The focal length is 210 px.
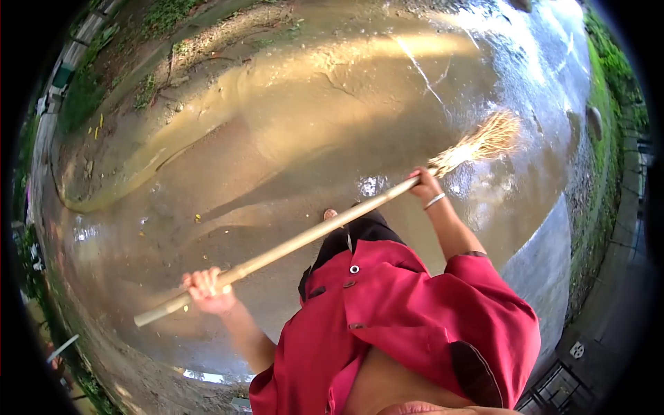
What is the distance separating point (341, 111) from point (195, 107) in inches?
43.27

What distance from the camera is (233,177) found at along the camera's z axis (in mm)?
1261

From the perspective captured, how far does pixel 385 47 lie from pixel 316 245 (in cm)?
151.2

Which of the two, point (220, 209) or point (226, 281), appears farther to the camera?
point (220, 209)

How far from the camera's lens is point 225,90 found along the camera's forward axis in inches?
47.11

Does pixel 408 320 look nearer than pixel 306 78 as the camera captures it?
Yes

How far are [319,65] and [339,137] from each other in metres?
0.551

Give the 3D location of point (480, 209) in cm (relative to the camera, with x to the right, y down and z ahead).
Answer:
(108.8, -0.5, 136.8)

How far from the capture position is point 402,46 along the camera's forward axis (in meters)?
1.228

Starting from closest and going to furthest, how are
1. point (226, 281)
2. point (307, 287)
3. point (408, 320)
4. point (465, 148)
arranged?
point (408, 320), point (226, 281), point (307, 287), point (465, 148)

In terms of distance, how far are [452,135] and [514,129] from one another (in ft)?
1.647

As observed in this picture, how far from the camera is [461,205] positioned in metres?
1.385

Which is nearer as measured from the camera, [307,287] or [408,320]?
[408,320]

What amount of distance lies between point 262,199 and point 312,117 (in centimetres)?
60.5

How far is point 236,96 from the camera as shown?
1.211 meters

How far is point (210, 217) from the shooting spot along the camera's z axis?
1.299m

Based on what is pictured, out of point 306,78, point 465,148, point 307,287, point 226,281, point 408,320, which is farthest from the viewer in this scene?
point 306,78

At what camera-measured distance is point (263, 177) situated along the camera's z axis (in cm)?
126.6

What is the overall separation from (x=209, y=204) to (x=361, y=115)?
1.175 m

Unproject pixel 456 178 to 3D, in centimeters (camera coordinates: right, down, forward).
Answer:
(85.6, -23.3, 135.7)

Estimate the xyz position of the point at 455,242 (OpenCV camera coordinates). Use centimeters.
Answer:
(25.6, 7.0, 41.1)

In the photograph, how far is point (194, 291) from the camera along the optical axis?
304 mm

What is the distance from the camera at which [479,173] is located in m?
1.347
